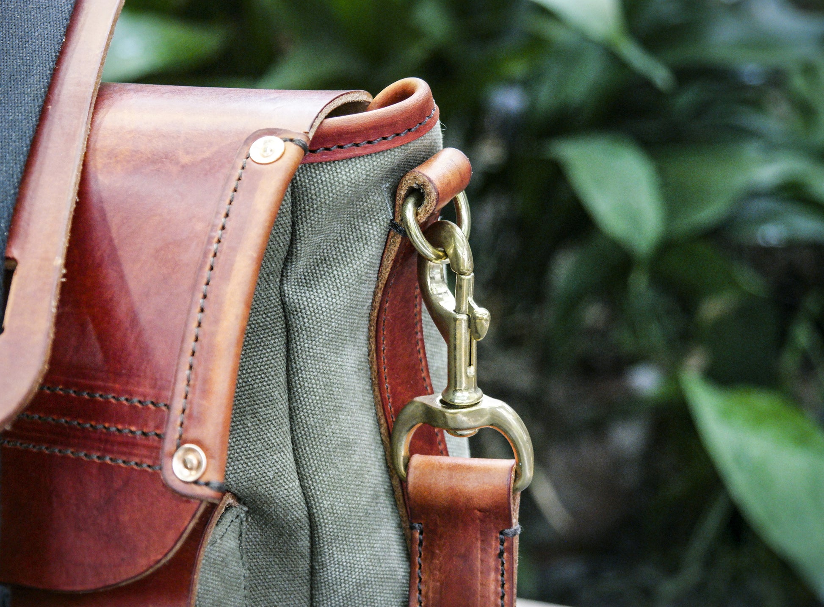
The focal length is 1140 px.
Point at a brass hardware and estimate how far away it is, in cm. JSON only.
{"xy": [460, 346], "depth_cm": 30.3}
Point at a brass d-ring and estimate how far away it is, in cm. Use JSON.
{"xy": [463, 427], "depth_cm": 30.3}
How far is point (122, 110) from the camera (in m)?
0.294
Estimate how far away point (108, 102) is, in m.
0.299
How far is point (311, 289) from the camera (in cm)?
29.9
